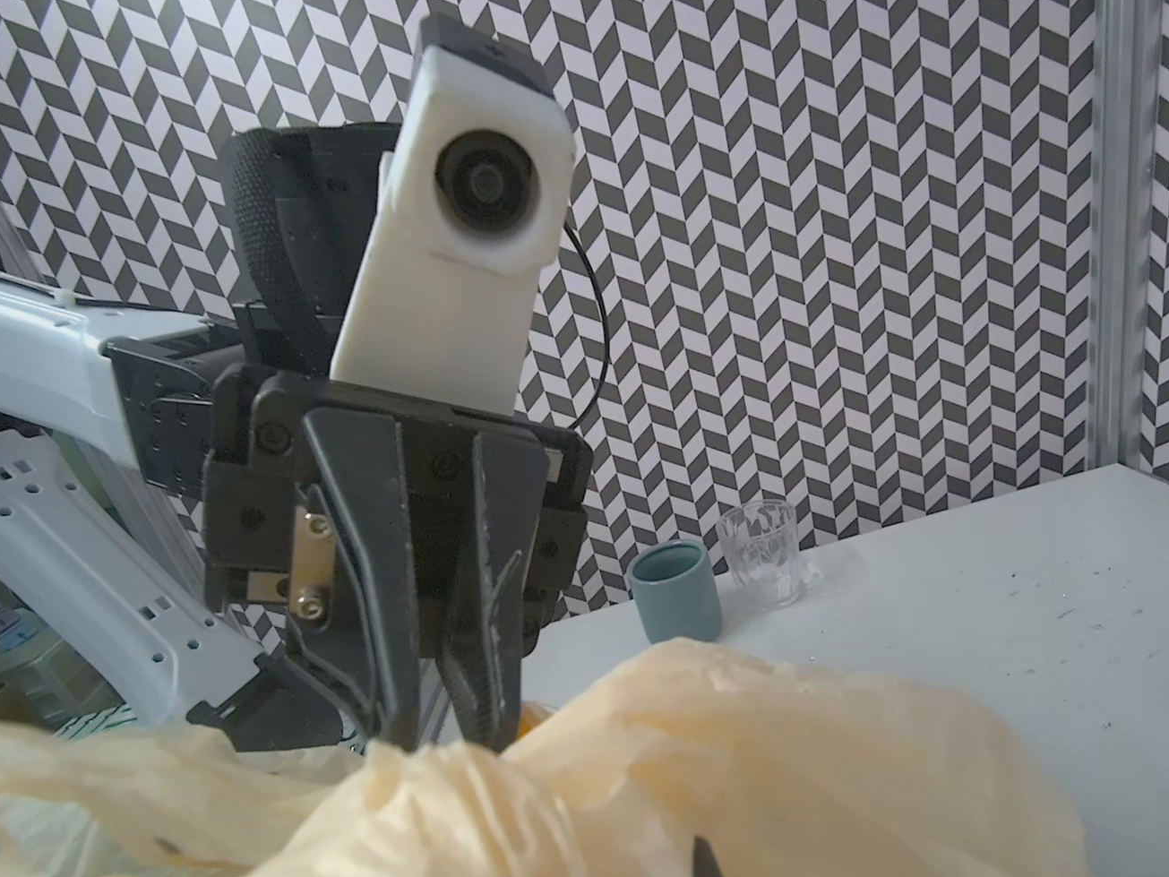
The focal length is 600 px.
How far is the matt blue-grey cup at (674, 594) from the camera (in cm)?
54.1
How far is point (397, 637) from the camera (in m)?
0.116
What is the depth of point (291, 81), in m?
0.528
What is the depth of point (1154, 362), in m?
0.559
